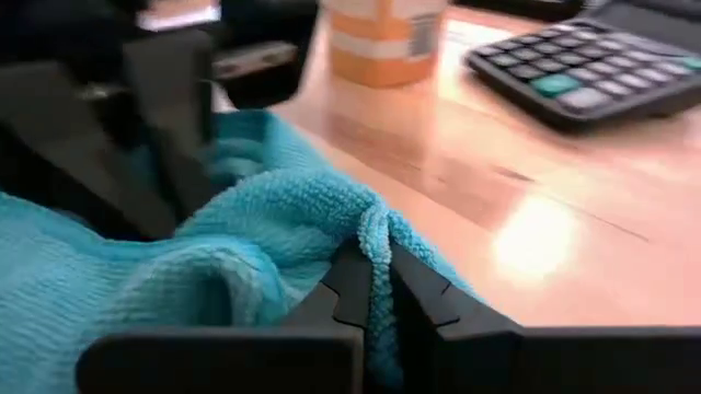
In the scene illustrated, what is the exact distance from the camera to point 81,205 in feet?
0.352

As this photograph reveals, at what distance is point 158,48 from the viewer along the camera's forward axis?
128mm

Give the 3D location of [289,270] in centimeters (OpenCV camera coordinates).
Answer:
(-1.7, 2.1, 10.2)

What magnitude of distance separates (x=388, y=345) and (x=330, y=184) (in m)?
0.045

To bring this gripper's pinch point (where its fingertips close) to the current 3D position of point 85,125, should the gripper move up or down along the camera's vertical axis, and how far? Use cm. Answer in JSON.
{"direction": "up", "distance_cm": 4.1}

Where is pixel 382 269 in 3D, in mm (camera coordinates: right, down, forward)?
(8, 18, 87)

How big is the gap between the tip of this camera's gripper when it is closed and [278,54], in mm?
120

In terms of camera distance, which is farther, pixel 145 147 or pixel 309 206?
pixel 145 147

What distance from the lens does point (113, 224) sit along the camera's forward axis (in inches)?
4.31

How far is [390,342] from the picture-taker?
3.13 inches

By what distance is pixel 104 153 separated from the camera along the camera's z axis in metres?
0.113

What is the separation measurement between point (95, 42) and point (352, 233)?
0.347 ft

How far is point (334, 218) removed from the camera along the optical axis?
101mm

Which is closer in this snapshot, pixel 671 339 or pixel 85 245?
pixel 671 339

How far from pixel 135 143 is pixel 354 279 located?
0.329ft

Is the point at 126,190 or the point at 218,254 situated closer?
the point at 218,254

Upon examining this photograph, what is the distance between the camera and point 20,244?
9.3cm

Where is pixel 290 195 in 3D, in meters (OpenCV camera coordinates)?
(-0.017, 0.000, 0.102)

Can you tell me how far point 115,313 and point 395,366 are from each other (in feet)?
0.226

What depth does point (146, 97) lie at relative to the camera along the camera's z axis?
0.399 ft

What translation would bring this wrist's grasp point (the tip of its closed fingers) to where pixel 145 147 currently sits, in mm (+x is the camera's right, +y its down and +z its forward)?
(-82, -36, 16)

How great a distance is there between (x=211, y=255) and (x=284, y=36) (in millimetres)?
123

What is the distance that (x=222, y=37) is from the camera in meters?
0.161

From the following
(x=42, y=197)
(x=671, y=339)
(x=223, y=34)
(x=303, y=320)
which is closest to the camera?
(x=671, y=339)

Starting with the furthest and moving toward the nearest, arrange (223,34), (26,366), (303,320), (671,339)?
(223,34), (26,366), (303,320), (671,339)

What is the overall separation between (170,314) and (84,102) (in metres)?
0.078

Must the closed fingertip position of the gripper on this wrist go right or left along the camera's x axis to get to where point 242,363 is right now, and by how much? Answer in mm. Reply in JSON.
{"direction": "left", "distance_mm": 21}
